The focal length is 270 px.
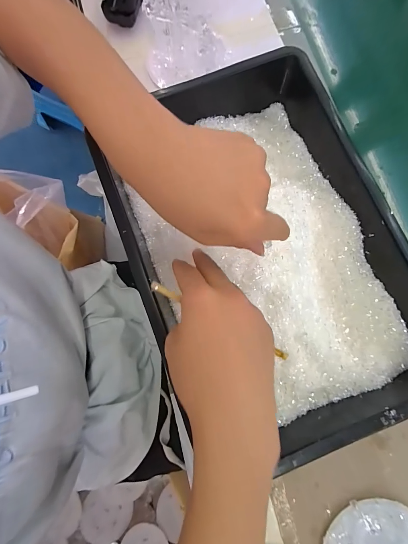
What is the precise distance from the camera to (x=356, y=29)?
852 mm

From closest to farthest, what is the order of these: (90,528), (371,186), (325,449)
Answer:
1. (325,449)
2. (371,186)
3. (90,528)

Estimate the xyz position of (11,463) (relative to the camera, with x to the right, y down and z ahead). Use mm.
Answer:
(-156, 157, 227)

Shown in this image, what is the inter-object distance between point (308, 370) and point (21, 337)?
0.299 m

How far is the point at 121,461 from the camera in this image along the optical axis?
42.8cm

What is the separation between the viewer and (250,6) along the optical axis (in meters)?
0.485

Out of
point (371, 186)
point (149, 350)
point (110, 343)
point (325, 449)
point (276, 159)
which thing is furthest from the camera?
point (149, 350)

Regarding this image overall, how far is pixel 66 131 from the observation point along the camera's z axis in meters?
1.292

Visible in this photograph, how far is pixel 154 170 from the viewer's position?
0.204 m

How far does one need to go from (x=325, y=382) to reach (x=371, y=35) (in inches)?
42.17

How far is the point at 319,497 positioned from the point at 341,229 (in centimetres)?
31.2

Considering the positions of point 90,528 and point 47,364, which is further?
point 90,528

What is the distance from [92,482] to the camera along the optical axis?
17.09 inches

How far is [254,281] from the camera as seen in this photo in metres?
0.306

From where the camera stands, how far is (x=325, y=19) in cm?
89.2

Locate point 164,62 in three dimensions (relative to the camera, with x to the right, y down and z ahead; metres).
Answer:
(-0.060, -0.325, 0.428)

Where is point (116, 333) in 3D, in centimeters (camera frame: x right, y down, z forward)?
(-13.2, 9.6, 42.2)

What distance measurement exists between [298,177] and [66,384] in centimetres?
36.6

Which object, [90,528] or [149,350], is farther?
[90,528]

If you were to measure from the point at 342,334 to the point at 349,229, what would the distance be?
0.408 feet

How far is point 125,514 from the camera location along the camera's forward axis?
717 millimetres

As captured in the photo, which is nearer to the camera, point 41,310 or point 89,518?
point 41,310

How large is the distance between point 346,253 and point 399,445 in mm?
239
